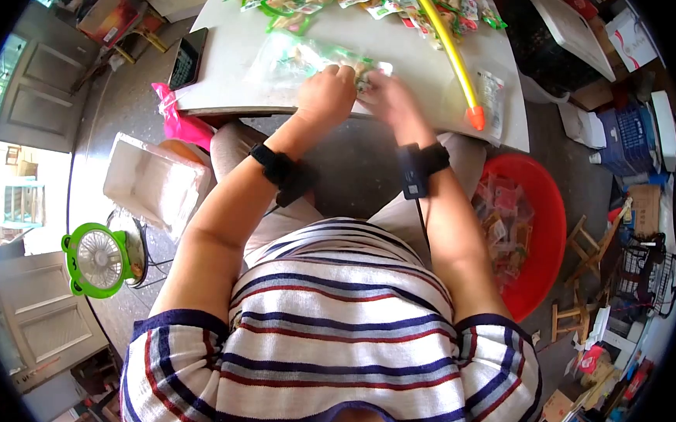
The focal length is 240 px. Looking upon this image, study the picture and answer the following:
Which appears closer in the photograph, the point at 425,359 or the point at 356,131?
the point at 425,359

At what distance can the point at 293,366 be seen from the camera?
15.1 centimetres

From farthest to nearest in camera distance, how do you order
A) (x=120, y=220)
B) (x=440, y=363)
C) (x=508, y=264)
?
1. (x=508, y=264)
2. (x=120, y=220)
3. (x=440, y=363)

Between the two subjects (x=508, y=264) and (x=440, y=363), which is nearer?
(x=440, y=363)

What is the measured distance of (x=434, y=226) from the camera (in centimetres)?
31.2

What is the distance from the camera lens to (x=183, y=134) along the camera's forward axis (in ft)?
1.326

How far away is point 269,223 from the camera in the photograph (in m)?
0.443

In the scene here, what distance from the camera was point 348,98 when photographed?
292 mm

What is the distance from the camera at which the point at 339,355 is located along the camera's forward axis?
172 millimetres

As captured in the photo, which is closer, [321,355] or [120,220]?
[321,355]

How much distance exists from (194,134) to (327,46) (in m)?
0.325

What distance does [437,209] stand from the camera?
30.1cm

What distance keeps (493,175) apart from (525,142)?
17.77 inches

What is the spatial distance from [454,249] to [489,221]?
0.677 meters

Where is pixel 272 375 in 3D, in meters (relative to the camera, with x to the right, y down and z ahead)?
(-0.046, 0.121, 0.138)

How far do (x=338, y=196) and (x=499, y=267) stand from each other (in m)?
0.744

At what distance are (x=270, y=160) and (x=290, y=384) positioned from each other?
9.42 inches

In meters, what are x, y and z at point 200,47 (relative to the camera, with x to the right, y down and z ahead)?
(-0.307, -0.366, 0.370)

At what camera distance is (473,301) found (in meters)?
0.214

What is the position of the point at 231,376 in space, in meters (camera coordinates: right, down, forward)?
(-0.074, 0.119, 0.126)

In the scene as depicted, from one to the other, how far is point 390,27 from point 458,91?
0.194 metres

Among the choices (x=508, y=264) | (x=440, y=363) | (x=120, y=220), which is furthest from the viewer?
(x=508, y=264)

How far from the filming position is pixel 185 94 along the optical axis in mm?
377
